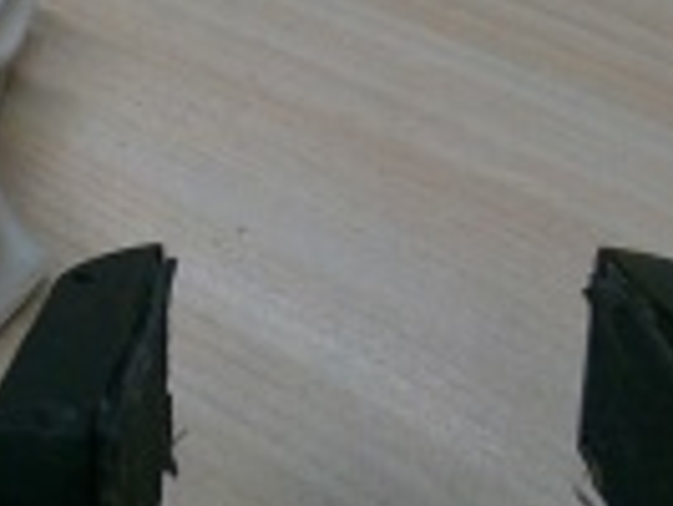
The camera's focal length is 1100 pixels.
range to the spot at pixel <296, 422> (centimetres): 13.8
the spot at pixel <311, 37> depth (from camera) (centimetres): 17.7
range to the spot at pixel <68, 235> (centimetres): 15.7
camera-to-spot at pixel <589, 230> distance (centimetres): 15.2
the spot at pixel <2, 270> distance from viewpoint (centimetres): 14.8
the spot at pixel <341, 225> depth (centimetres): 15.5
